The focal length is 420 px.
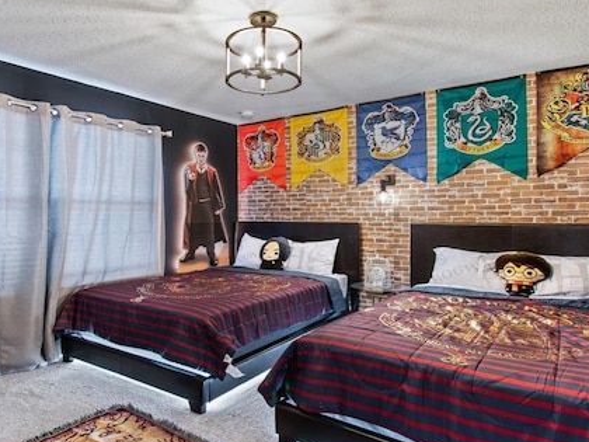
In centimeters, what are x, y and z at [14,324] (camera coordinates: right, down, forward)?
(-212, 78, 303)

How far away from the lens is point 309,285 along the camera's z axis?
3.66 metres

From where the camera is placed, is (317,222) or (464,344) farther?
(317,222)

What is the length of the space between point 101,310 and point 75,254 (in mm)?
725

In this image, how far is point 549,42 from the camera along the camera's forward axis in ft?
9.64

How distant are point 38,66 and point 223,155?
89.8 inches

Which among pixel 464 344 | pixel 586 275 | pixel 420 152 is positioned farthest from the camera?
pixel 420 152

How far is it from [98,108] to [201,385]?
2670 millimetres

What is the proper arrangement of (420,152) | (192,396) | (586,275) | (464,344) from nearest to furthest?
(464,344) → (192,396) → (586,275) → (420,152)

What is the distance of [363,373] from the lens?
6.18 feet

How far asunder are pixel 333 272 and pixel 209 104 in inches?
86.0

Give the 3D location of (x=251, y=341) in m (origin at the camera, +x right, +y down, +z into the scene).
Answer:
(-0.29, 0.81, 2.82)

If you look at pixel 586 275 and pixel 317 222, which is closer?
pixel 586 275

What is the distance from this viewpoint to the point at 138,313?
2810mm

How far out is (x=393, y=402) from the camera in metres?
1.79

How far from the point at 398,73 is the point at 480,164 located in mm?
1110

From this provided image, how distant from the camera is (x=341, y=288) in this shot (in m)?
4.15

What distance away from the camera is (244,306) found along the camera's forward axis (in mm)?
2850

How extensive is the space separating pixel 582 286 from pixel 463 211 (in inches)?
44.4

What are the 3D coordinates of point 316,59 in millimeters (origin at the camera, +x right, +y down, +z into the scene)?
(154, -1203, 3150)

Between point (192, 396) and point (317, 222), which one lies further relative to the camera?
point (317, 222)

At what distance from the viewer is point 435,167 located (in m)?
4.05

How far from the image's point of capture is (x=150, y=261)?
4111mm
